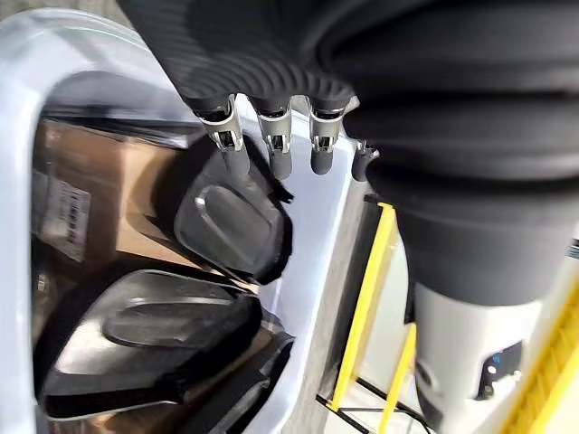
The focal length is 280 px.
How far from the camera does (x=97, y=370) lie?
26.4cm

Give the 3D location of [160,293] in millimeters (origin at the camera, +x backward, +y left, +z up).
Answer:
(-290, 138, -62)

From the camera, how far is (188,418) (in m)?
0.331

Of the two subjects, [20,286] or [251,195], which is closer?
[20,286]

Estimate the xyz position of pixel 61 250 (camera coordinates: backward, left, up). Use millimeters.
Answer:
(-283, 234, -17)

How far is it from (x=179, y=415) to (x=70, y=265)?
0.204 m

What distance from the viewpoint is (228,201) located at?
0.333 meters

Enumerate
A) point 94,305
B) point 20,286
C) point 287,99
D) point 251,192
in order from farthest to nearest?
point 251,192 > point 94,305 > point 20,286 > point 287,99

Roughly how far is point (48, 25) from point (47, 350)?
0.222 meters

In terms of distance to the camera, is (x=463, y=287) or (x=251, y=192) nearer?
(x=463, y=287)

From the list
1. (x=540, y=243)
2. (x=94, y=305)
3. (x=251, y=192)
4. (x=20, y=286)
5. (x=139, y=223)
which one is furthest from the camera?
(x=251, y=192)

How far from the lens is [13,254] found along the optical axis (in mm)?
146

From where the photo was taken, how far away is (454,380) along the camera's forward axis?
0.213 feet

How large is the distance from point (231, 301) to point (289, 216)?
164 millimetres

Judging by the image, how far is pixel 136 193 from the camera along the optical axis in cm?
25.1

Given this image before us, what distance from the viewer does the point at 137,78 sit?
6.35 inches

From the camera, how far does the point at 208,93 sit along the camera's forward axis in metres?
0.095

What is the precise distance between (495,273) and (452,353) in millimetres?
22

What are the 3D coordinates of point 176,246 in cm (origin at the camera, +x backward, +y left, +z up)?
(-28.9, 12.1, -1.3)

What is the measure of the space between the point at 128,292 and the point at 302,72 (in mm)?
262

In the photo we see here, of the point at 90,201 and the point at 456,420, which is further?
the point at 90,201

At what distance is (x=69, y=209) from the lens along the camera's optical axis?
273mm

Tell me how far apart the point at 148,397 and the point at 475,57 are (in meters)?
0.374
